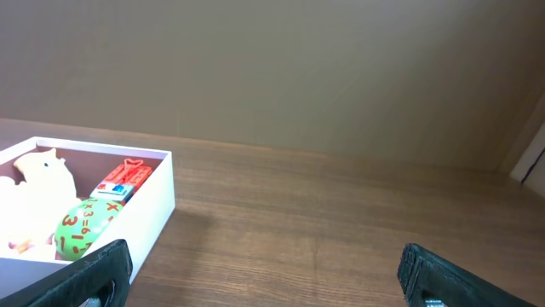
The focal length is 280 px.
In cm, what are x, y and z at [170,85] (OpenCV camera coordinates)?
(-21.3, -14.4, 59.2)

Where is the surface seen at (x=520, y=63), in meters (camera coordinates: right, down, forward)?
(0.491, -0.174, 0.536)

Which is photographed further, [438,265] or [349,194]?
[349,194]

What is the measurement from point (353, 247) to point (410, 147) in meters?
0.358

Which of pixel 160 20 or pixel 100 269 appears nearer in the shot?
pixel 100 269

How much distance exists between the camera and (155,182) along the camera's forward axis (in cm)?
32.4

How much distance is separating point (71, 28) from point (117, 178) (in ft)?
1.352

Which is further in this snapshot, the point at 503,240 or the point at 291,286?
the point at 503,240

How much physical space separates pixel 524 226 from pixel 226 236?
48.6 cm

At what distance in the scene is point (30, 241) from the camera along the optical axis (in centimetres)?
28.6

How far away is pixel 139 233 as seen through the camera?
0.965ft

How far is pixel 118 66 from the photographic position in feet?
1.901

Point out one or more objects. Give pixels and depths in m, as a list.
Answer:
- plain beige wall (298, 68): 0.563 m

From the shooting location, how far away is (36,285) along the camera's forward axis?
0.063m

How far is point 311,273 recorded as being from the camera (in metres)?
0.325

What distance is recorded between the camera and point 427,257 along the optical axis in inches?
3.16

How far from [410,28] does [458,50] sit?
0.351 feet

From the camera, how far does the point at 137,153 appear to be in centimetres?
37.0
